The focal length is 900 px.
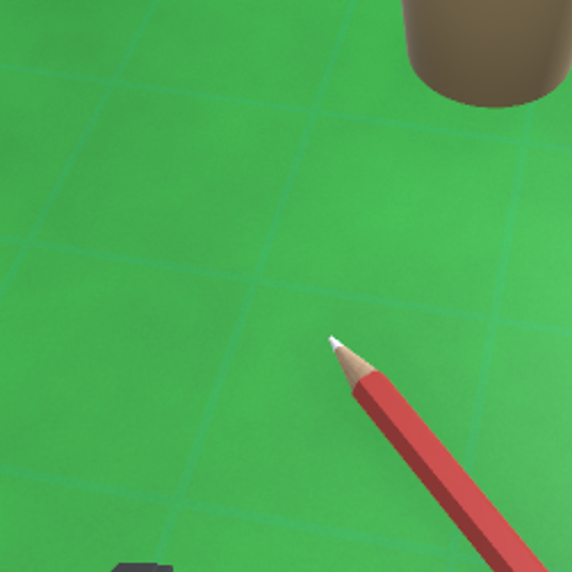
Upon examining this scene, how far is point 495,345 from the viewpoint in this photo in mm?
199

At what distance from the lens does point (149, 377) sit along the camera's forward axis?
0.204 m

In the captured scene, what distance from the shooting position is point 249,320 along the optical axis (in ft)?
0.688

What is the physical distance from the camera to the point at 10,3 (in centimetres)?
28.4

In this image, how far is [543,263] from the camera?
0.691ft

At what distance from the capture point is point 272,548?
0.582 ft

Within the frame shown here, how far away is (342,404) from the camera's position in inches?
7.65

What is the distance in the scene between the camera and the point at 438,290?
20.9 cm
